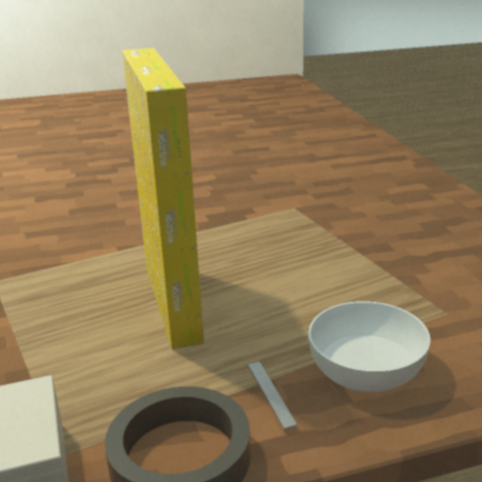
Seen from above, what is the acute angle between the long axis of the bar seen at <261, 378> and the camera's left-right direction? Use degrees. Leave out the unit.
72
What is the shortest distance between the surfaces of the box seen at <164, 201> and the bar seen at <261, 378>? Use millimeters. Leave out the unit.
54
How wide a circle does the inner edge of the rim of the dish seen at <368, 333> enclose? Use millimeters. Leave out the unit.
96
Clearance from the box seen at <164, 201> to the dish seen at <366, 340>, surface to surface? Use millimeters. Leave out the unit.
96
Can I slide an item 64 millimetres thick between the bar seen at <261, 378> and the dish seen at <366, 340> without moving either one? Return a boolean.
false
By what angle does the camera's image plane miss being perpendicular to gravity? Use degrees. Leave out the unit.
63
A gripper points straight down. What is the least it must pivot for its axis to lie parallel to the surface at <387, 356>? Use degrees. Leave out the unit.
90
